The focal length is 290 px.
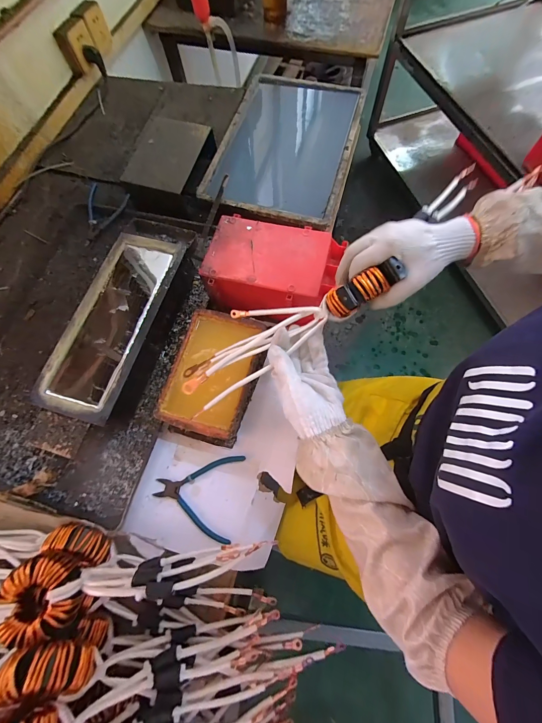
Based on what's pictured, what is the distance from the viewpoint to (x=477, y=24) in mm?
1153

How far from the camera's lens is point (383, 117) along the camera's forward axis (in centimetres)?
164.8

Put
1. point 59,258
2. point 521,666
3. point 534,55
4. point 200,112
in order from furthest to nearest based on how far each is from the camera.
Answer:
point 534,55, point 200,112, point 59,258, point 521,666

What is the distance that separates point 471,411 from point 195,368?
0.351 metres

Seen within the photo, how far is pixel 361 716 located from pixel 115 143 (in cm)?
198.8

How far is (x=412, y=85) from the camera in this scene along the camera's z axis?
1.454 metres

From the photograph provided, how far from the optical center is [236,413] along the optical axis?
1.515ft

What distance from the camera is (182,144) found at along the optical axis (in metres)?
0.639

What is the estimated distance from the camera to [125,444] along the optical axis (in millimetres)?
515

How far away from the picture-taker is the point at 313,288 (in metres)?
0.465

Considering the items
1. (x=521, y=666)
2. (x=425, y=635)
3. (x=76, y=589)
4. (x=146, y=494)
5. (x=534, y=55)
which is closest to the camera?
(x=521, y=666)

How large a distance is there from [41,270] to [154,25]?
3.358ft

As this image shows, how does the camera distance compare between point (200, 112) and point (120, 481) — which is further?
point (200, 112)

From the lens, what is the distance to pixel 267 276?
47.7 cm

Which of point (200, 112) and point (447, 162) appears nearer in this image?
point (200, 112)

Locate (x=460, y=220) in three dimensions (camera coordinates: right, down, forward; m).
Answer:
(0.228, -0.171, 0.337)

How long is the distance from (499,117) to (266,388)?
55.07 inches

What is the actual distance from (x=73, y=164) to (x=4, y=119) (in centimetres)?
15.7

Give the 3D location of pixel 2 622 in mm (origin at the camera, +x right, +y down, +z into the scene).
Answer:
(-309, 298, 358)

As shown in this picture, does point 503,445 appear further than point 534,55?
No

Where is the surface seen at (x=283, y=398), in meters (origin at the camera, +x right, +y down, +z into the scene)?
(0.016, 0.045, 0.369)

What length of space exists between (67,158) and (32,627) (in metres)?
0.976

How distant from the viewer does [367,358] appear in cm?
134.2
